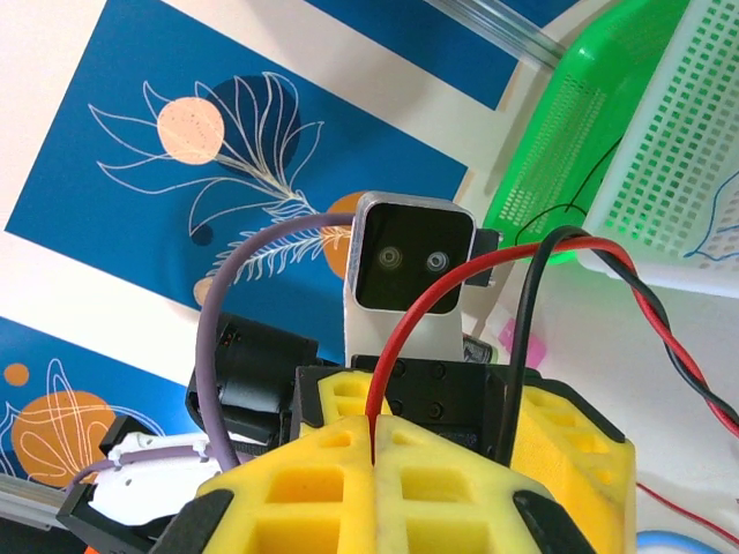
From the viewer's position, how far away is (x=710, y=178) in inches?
17.32

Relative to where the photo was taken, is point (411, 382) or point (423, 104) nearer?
point (411, 382)

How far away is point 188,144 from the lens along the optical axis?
704 mm

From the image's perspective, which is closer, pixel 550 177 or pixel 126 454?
pixel 126 454

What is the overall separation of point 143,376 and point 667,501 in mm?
699

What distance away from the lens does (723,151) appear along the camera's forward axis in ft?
1.441

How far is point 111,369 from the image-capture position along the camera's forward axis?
711 mm

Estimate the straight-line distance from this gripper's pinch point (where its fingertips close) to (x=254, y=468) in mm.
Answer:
30

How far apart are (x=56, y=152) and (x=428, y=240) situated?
28.20 inches

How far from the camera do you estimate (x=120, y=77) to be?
0.675 metres

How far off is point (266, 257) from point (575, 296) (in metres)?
0.467

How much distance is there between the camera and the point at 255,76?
2.339ft

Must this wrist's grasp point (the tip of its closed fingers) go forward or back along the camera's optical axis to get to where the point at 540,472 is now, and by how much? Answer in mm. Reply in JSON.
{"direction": "forward", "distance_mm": 35}

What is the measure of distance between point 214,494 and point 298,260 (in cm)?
69.8

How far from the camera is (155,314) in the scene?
0.716 meters

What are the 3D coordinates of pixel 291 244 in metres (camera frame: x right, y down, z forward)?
(-0.125, -0.054, 0.749)

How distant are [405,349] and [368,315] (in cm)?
2.1

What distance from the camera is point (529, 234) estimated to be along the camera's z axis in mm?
697

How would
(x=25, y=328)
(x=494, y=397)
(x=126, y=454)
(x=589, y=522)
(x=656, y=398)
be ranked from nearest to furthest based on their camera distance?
(x=589, y=522) < (x=494, y=397) < (x=126, y=454) < (x=656, y=398) < (x=25, y=328)

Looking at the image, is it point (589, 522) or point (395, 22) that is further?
point (395, 22)

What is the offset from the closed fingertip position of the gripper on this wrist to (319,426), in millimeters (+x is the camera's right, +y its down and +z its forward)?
(-14, 5, 24)

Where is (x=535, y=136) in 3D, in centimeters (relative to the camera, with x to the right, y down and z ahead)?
(25.5, -21.3, 68.6)

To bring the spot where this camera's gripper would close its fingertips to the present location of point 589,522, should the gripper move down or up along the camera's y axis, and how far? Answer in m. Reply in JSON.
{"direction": "down", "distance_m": 0.025}

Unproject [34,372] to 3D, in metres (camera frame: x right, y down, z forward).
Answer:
(-0.512, 0.147, 0.691)

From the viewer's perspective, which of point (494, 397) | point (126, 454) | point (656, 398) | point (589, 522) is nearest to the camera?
point (589, 522)

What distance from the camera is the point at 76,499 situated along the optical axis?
36.2 centimetres

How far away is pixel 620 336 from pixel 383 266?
42.1cm
